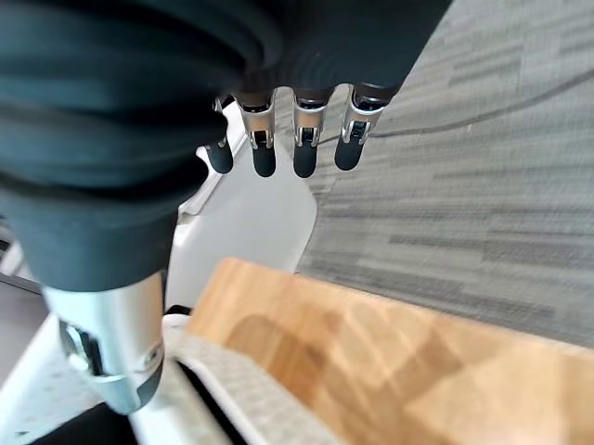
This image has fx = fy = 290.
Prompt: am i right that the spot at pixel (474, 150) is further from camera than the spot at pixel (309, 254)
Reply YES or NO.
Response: NO.

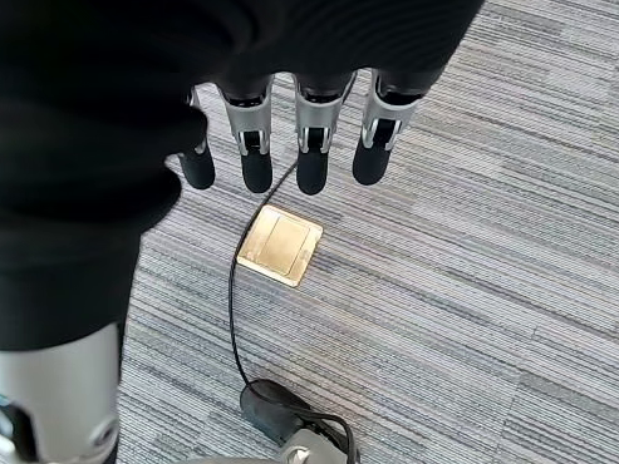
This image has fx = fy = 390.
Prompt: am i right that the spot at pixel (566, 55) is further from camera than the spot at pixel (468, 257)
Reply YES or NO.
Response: YES.

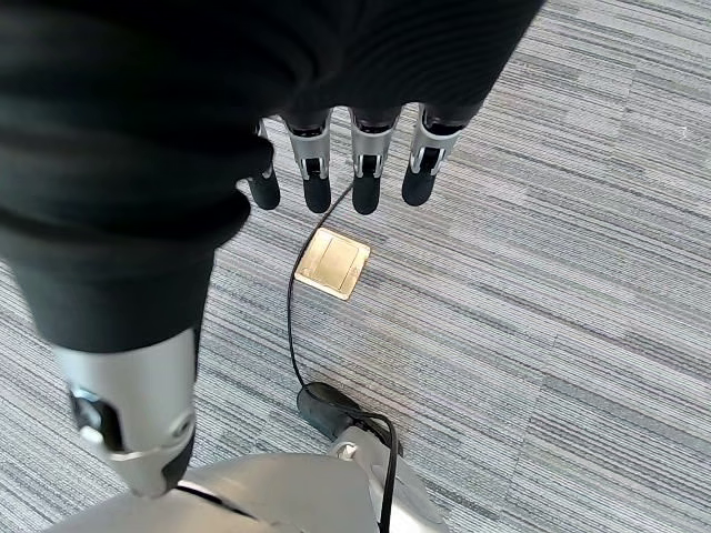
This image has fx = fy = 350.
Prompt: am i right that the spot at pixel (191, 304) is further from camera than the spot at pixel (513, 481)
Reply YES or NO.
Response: NO.

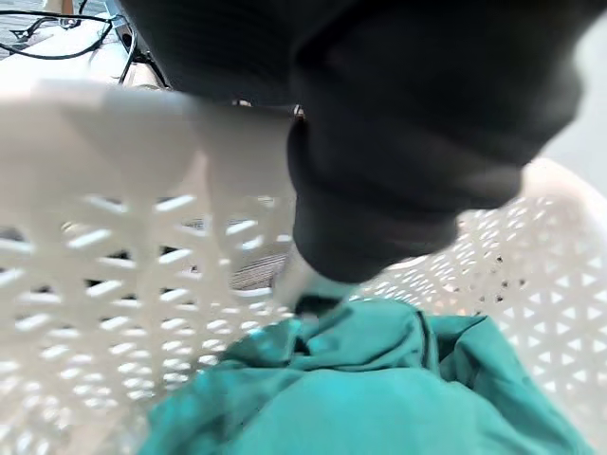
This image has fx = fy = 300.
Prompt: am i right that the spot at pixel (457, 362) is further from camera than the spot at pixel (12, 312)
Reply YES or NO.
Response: YES.

